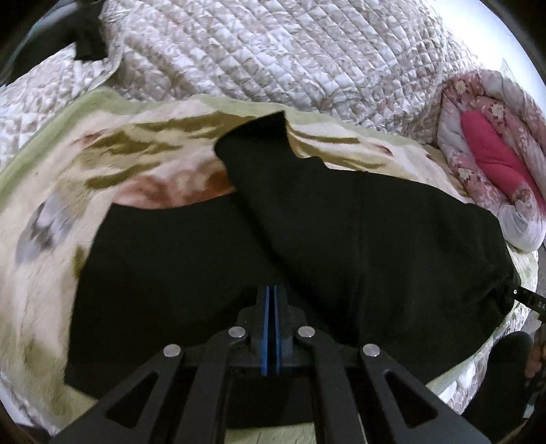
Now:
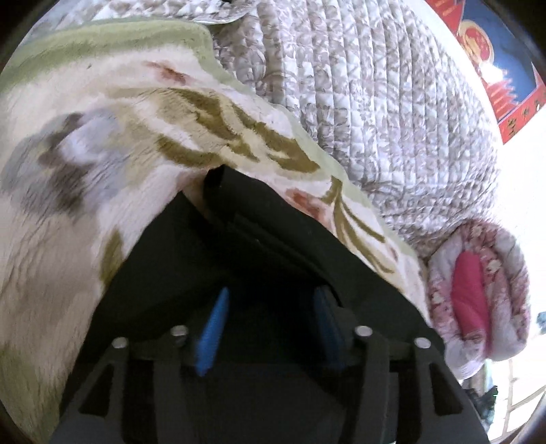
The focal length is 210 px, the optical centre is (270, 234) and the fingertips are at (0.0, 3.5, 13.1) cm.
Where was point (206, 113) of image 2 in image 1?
[117, 145]
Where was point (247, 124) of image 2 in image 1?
[157, 129]
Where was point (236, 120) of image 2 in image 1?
[145, 132]
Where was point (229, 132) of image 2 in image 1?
[142, 144]
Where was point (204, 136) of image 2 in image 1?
[122, 159]
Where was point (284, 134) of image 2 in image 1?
[201, 113]
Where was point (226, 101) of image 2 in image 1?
[129, 127]
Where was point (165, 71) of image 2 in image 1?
[86, 139]
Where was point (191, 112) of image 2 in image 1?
[105, 152]
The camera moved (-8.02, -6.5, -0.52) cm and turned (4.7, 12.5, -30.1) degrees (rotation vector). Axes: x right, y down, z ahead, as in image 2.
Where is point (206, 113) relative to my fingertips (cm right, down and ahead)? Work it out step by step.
Match in image 1: (117, 145)
Lens distortion: too large to triangulate
Estimated depth ≈ 15.7 cm
Right of the camera ≈ -5.6 cm
Down from the camera ≈ -10.6 cm
Offset = (right, down, depth) − fingertips = (-5.6, -10.6, 15.7) − (0.0, 3.5, 13.1) = (-5.6, -14.1, 2.6) cm
Between the fingers? no
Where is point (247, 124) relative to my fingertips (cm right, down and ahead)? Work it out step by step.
Match in image 1: (157, 129)
Lens distortion: too large to triangulate
Estimated depth ≈ 20.7 cm
Right of the camera ≈ -2.5 cm
Down from the camera ≈ -12.0 cm
Offset = (right, down, depth) − fingertips = (-2.5, -12.0, 20.7) − (0.0, 3.5, 13.1) = (-2.5, -15.5, 7.6) cm
Between the fingers? no
